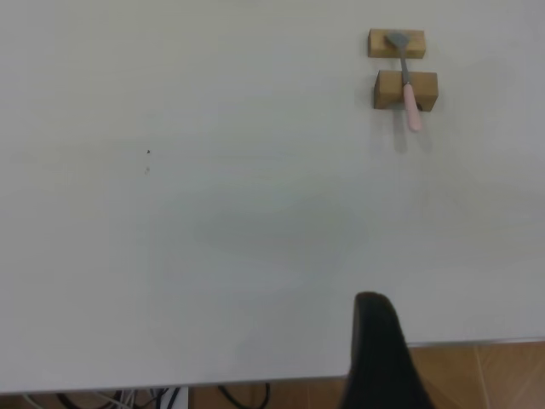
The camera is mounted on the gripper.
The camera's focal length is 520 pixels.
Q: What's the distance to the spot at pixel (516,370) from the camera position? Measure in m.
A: about 1.440 metres
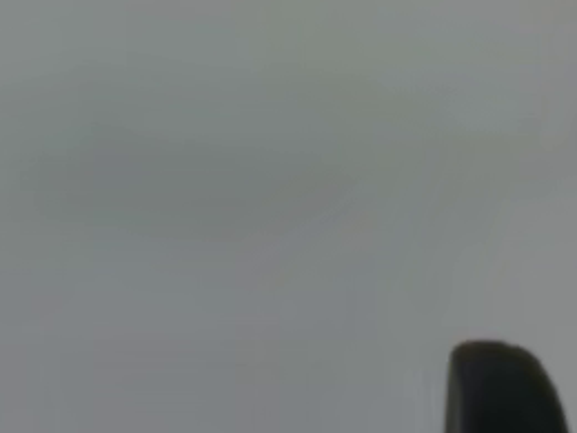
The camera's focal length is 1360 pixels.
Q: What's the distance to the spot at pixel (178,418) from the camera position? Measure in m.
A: about 0.471 metres
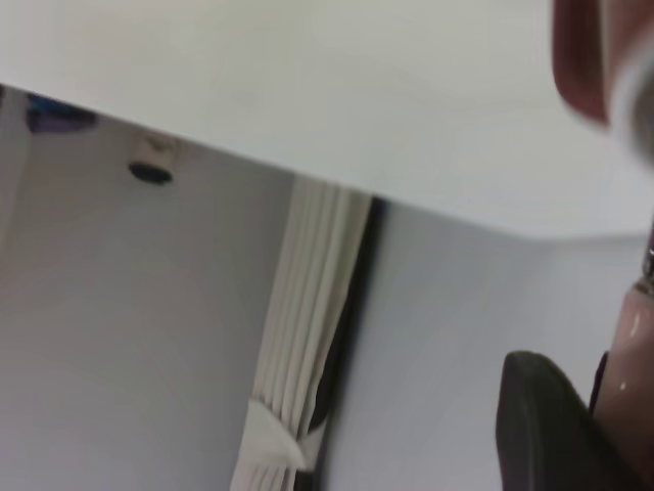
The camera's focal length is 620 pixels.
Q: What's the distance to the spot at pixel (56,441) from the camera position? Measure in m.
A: about 1.220 metres
